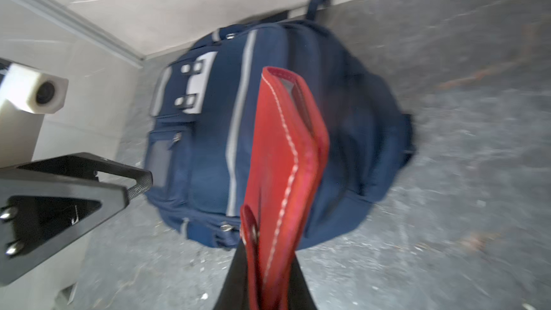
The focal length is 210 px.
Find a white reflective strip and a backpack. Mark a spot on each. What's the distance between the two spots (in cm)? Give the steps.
White reflective strip: pixel (249, 49), depth ~ 28.7 cm
Backpack: pixel (206, 90), depth ~ 34.4 cm
Difference across the image ~ 8.5 cm
Depth difference = 34.4 - 28.7 = 5.7 cm
Distance = sqrt(difference across the image**2 + depth difference**2) = sqrt(8.5**2 + 5.7**2) = 10.2 cm
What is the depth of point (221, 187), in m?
0.259
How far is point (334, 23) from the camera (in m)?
0.388
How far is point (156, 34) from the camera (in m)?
0.644
